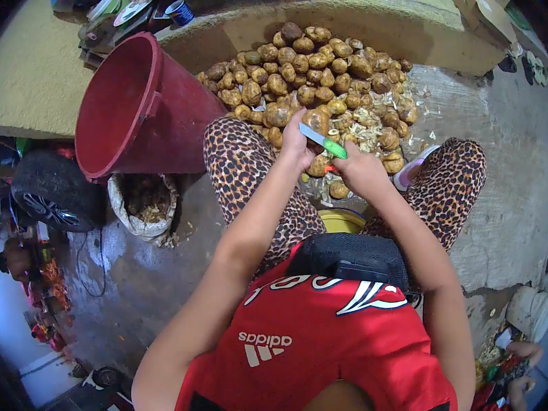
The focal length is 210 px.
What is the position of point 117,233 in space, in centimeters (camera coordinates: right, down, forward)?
(-97.7, 17.6, 104.7)

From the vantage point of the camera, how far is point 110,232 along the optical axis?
3.502 ft

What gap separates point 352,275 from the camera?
10.08 inches

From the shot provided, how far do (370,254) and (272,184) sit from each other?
0.191m

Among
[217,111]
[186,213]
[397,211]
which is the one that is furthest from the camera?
[186,213]

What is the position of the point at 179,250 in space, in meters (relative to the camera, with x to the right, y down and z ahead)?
(-0.465, 0.222, 0.954)

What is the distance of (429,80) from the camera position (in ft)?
1.994

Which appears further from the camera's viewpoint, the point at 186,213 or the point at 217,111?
the point at 186,213

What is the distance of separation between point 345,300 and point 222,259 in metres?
0.195

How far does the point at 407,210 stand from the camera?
12.29 inches

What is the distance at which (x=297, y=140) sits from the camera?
1.116 feet

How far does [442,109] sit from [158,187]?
1.284 m

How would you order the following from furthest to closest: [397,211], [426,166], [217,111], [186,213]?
[186,213]
[217,111]
[426,166]
[397,211]

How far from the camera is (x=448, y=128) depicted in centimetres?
60.8

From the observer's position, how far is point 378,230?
396mm

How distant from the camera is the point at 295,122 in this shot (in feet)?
1.123

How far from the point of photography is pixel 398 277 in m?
0.275

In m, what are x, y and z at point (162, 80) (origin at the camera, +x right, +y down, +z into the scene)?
(-0.269, -0.297, 0.389)

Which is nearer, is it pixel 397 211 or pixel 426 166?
pixel 397 211

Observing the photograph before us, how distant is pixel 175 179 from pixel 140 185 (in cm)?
18.9

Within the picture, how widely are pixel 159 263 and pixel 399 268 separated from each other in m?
1.075

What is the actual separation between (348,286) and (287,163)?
21.3cm
